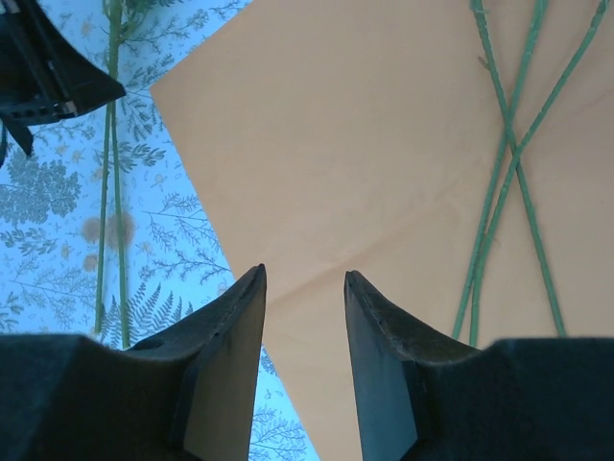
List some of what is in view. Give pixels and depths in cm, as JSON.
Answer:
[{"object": "paper", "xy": [365, 144], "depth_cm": 34.0}]

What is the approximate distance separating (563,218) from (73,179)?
0.52 m

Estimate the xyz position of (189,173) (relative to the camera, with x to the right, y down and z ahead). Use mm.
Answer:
(-128, -59, 403)

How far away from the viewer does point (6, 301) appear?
0.49 meters

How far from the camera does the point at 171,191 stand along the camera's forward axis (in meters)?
0.41

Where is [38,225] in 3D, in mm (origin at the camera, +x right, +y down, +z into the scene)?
(-345, -5, 477)

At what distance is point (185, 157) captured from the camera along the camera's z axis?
40.7cm

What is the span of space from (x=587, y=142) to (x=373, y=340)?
294mm

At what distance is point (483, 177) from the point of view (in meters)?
0.30

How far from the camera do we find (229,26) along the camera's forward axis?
0.40m

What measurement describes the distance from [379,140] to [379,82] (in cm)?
5.4

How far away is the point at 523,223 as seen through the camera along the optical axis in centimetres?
29.3

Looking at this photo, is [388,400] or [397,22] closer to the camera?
[388,400]

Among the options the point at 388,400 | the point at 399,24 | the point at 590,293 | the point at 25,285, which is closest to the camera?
the point at 388,400

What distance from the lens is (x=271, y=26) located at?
38.3 centimetres

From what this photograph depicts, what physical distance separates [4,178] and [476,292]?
0.60 m

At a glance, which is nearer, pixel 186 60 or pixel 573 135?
pixel 573 135

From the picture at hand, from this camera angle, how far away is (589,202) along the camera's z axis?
27.9cm
